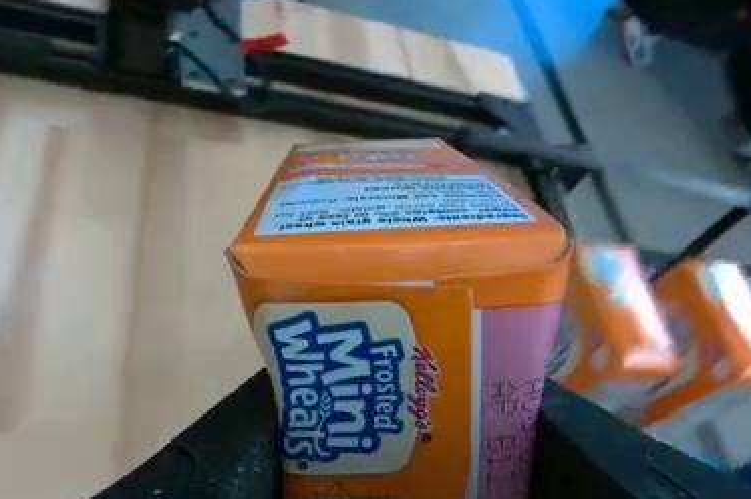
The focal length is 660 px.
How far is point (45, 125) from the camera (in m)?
0.473
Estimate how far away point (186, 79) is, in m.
0.511
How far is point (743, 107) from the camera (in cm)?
240.7
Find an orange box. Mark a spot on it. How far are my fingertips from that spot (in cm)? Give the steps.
Where the fingertips would meet: at (411, 396), depth ≈ 10.9 cm
Orange box: at (723, 335), depth ≈ 33.8 cm
Ahead = object depth − fingertip depth = 33.8 − 10.9 = 22.9 cm
Right of the fingertips ≈ 18.4 cm
Down from the fingertips ≈ 0.8 cm
Distance = √(ahead² + right² + down²) = √(22.9² + 18.4² + 0.8²) = 29.4 cm
